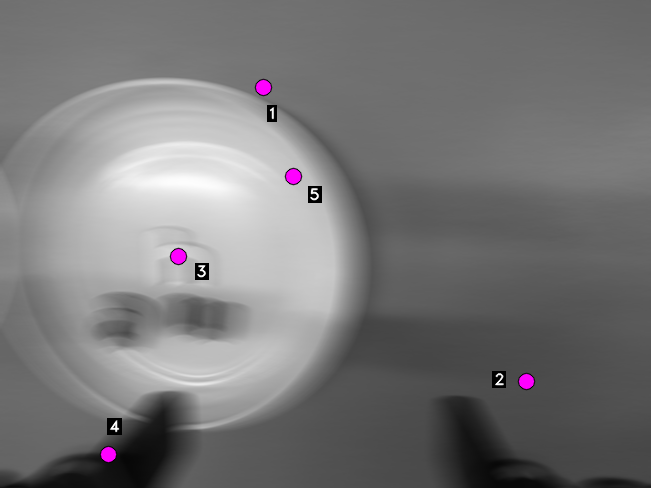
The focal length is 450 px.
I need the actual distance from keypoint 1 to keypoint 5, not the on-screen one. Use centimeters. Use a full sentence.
A straight line from keypoint 1 to keypoint 5 would be 5.5 centimetres long.

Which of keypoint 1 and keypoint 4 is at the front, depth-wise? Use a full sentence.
Of keypoint 1 and keypoint 4, the one in front from the camera's view is keypoint 4.

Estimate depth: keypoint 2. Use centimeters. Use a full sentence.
From the lens, keypoint 2 is about 27.6 centimetres away.

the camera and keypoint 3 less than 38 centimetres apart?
yes

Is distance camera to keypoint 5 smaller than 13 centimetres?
no

